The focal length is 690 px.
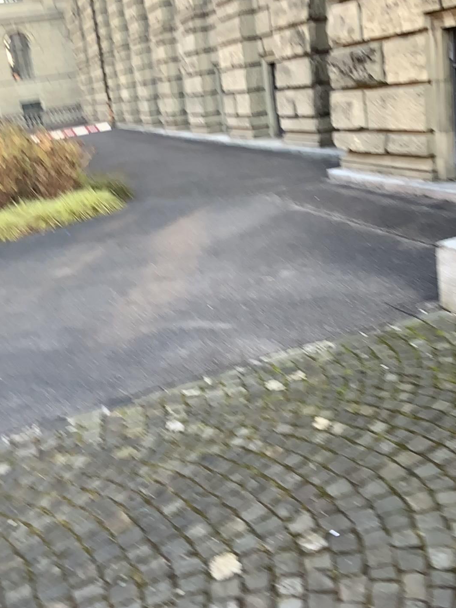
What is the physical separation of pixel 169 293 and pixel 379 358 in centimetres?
176

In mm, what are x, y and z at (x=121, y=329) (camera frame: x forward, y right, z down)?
(4468, -689, 162)

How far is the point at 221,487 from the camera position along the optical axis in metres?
2.77

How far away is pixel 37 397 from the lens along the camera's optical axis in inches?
152

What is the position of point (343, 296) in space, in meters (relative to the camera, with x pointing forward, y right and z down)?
(4.48, 0.76, -0.05)

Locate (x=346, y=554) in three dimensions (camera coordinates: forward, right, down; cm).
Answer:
(228, 39, 82)

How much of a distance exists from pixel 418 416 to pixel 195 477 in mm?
1009

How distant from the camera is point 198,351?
4.04m

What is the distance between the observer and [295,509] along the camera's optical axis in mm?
2549

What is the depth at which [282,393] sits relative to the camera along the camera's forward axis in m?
3.43

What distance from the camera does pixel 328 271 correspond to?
4.93 m

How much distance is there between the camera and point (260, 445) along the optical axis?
302 centimetres

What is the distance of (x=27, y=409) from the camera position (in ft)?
12.3

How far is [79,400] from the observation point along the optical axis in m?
3.72
